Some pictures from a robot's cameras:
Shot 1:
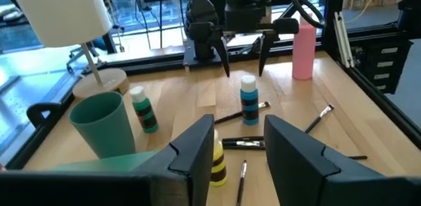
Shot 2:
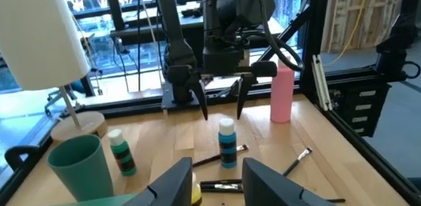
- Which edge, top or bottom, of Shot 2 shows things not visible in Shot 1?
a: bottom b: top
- b: top
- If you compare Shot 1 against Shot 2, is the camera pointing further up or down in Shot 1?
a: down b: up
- a: down
